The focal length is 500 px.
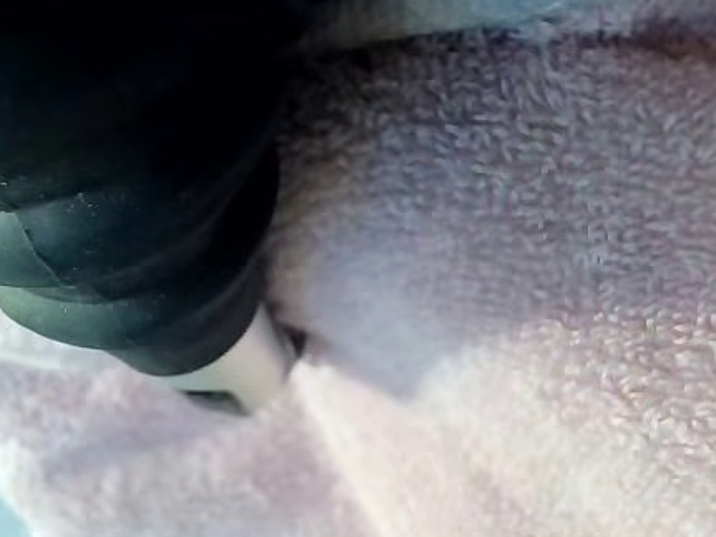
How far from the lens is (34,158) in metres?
0.04

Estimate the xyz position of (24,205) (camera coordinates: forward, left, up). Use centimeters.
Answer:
(5.3, 3.8, 0.7)

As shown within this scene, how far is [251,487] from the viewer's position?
11.9 cm

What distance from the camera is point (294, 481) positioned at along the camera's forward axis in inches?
4.72

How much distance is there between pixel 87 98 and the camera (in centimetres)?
4.5

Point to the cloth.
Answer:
(565, 341)

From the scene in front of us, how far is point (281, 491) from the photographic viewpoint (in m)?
0.12

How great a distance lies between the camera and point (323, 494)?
12.1cm

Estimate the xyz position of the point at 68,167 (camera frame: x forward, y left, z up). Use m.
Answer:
(0.048, 0.029, 0.010)

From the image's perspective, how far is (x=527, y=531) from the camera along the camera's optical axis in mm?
107

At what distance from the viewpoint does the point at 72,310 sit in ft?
0.19
